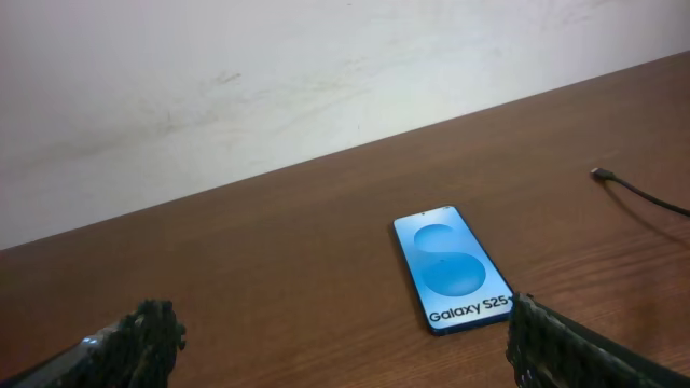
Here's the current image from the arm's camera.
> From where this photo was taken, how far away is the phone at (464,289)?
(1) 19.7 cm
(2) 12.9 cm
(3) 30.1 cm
(3) 30.1 cm
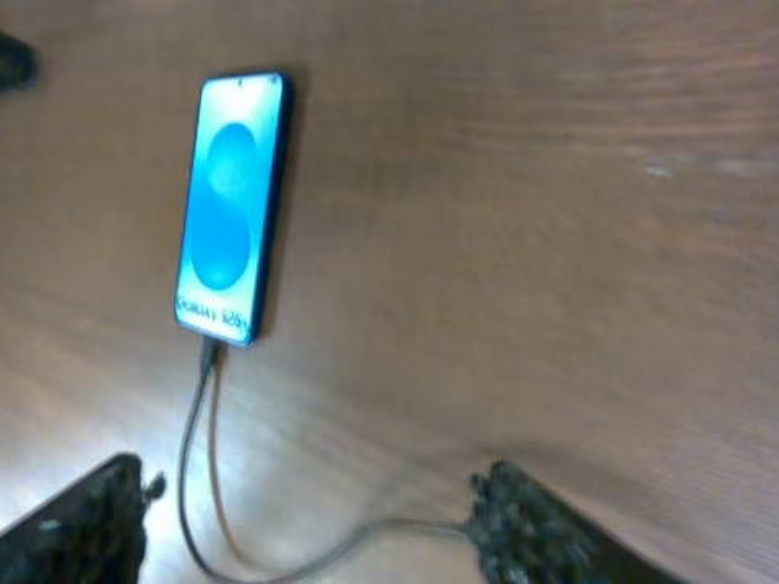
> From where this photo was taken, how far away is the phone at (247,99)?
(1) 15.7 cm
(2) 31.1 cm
(2) 31.1 cm
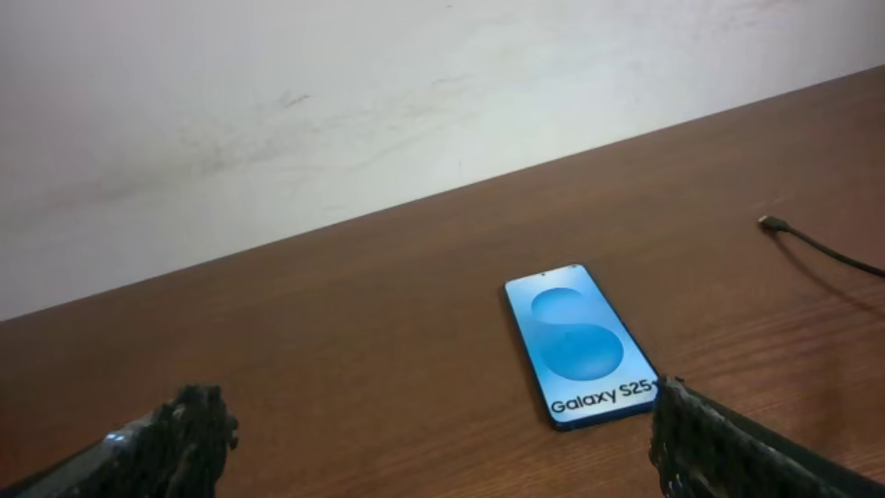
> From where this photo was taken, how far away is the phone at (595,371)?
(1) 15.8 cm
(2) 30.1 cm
(2) 30.1 cm
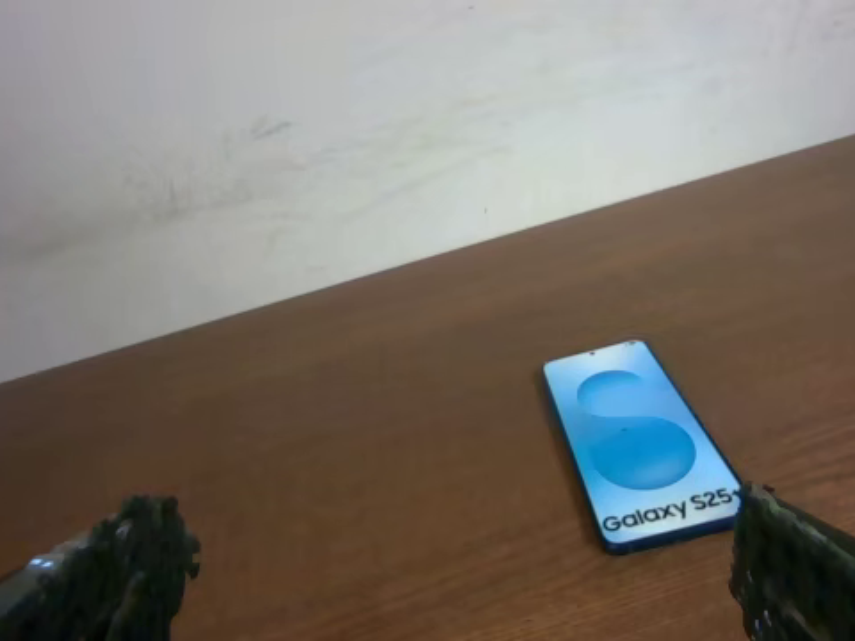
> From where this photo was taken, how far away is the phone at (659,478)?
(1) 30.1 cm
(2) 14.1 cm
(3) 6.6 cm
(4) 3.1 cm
(1) 30.1 cm
